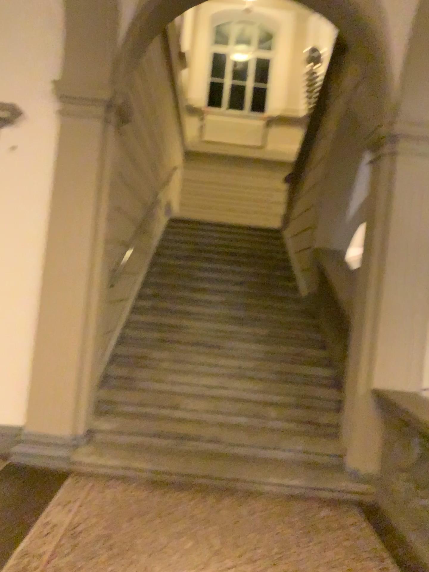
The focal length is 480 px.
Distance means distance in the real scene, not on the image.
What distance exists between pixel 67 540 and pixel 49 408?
1209 millimetres

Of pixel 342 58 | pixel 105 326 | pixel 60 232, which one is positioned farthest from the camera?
pixel 105 326

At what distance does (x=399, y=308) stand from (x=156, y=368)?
2444 mm

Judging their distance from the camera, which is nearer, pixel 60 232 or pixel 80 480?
pixel 80 480

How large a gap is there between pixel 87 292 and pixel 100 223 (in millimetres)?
588

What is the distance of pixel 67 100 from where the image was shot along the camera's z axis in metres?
3.77

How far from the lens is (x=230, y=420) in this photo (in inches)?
168

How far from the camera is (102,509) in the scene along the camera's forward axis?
317 cm

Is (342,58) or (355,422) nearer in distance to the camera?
(355,422)

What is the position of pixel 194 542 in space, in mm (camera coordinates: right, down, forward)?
(-115, 1567, 2859)

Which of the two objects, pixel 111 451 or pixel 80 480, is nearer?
pixel 80 480

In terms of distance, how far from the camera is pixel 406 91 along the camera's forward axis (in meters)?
3.83

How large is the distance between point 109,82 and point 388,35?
2.22 m

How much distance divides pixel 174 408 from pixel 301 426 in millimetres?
1152

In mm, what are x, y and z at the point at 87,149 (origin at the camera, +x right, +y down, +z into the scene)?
(-1007, -1035, 3822)

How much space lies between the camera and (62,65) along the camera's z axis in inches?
149

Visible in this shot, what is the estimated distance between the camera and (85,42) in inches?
147

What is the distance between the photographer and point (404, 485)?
322cm

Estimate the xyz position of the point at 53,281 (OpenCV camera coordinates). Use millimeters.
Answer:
(-1254, 14, 3762)

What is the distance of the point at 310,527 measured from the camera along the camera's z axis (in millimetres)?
3223

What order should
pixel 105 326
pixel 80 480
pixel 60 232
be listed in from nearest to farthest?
pixel 80 480 < pixel 60 232 < pixel 105 326

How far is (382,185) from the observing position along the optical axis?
3879 millimetres

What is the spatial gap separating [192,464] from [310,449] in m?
1.01
